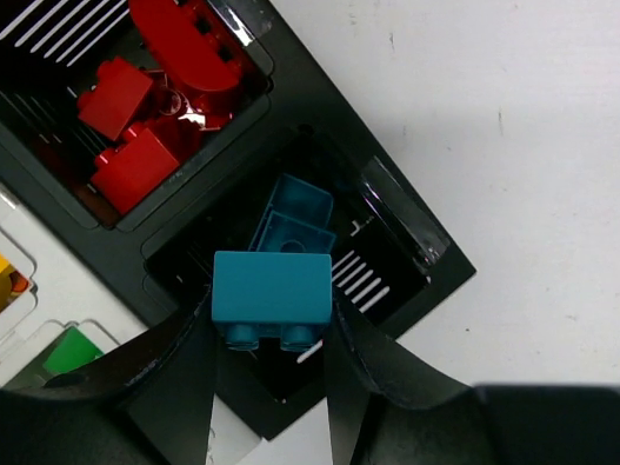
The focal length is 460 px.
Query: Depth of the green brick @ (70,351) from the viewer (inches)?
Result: Approximately 6.5 in.
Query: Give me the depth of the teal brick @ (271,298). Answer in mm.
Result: Approximately 127 mm.
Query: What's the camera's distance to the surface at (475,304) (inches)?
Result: Approximately 12.8 in.
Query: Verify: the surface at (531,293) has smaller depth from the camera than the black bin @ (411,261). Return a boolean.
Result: False
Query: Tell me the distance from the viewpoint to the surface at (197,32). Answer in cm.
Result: Approximately 19.3 cm.
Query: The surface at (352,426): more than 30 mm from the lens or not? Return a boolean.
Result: True
